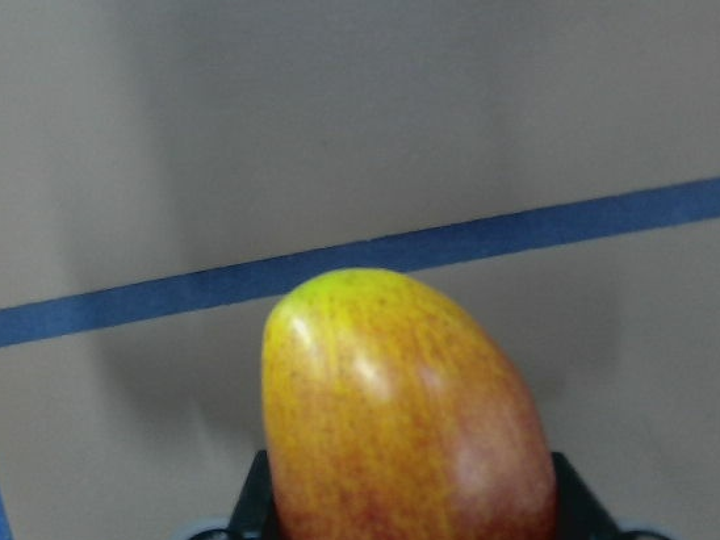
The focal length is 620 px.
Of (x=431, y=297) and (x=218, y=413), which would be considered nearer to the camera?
(x=431, y=297)

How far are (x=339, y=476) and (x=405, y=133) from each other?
88 millimetres

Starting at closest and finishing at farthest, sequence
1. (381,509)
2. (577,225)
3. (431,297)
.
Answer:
(381,509)
(431,297)
(577,225)

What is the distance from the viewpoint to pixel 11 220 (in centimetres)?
16.4

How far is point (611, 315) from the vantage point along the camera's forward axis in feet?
0.549

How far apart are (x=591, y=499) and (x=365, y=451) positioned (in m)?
0.045

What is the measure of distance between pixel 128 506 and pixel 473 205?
0.130 metres

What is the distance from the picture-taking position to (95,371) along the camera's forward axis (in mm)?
172

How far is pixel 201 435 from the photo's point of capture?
0.174m

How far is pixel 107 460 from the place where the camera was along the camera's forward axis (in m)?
0.174

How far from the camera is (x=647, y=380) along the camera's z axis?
170 millimetres

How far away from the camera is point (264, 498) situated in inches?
4.84

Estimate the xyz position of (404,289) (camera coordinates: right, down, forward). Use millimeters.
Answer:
(10, 5, 140)

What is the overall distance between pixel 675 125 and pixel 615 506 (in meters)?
0.108

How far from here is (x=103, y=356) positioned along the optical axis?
0.171 meters

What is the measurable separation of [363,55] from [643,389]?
11.8cm

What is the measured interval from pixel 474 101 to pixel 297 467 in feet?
0.329

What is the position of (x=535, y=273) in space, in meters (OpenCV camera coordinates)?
(0.047, 0.001, 0.166)

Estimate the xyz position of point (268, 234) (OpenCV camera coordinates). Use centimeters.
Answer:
(-2.5, -1.0, 16.5)

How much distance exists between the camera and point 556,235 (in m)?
0.165

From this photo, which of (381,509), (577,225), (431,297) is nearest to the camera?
(381,509)

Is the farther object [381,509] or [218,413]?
[218,413]
